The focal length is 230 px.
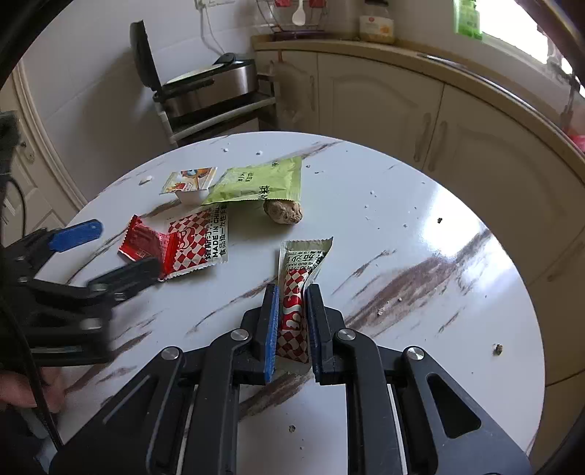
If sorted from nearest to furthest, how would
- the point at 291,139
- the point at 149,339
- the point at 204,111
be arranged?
the point at 149,339 < the point at 291,139 < the point at 204,111

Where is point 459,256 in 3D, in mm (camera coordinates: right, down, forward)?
(135, 16, 140)

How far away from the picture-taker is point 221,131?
29.95 inches

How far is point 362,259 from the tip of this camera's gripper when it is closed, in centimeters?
5.8

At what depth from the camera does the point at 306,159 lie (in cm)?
23.1

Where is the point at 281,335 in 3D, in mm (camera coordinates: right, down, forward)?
(-3, 48, 102)

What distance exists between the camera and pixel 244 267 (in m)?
0.155

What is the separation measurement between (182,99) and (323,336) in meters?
0.815

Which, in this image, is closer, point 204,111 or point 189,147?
point 189,147

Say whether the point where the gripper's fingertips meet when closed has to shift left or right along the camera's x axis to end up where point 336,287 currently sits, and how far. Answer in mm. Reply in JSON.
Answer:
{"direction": "right", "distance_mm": 30}

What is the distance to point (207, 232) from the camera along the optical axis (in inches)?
6.67

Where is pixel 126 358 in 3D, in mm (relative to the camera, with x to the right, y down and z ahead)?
(-117, 88, 114)

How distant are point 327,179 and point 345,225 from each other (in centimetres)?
5.8

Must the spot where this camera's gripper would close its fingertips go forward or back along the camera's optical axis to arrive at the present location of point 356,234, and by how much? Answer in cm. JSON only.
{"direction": "forward", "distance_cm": 3.5}

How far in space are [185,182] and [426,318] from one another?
225 millimetres

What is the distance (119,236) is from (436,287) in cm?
29.0

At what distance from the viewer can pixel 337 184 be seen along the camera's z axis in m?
0.201

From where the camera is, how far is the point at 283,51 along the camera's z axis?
66.8 cm

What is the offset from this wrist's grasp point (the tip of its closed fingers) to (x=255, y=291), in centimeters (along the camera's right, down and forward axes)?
(-2.3, 0.0, 1.4)

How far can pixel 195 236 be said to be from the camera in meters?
0.168

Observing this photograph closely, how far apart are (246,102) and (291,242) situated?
787 mm

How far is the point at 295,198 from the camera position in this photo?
16.0 centimetres

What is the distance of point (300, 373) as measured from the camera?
10.4cm

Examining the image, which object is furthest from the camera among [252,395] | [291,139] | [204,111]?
[204,111]

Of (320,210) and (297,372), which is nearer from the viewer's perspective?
(297,372)

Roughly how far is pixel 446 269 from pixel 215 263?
168 millimetres

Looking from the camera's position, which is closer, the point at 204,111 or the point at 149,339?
the point at 149,339
